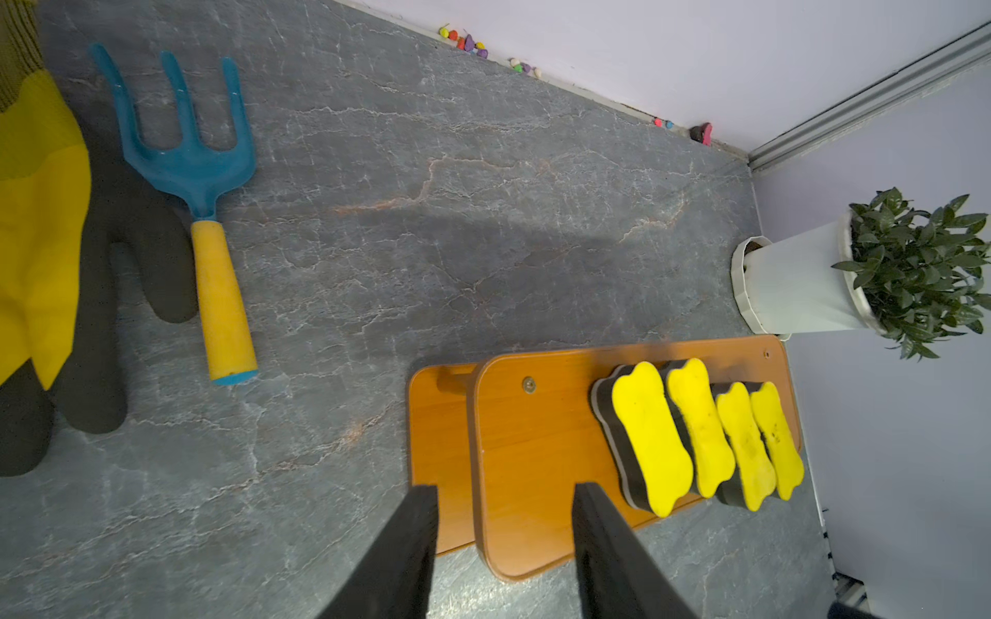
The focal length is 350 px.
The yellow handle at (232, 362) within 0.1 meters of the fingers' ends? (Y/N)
N
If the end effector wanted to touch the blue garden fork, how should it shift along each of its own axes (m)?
left by 0.207 meters, up by 0.057 meters and forward by 0.187 meters
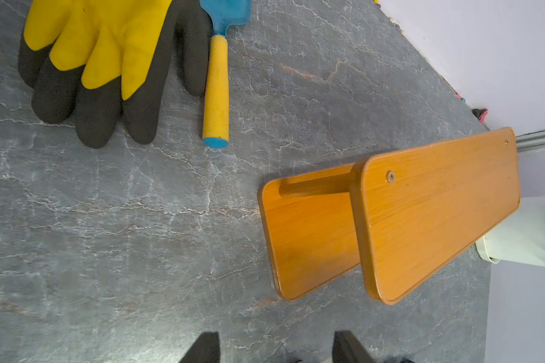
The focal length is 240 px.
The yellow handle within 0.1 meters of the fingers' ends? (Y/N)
N
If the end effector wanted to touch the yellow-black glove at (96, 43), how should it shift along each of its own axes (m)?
left by 0.132 meters, up by 0.112 meters and forward by 0.151 meters
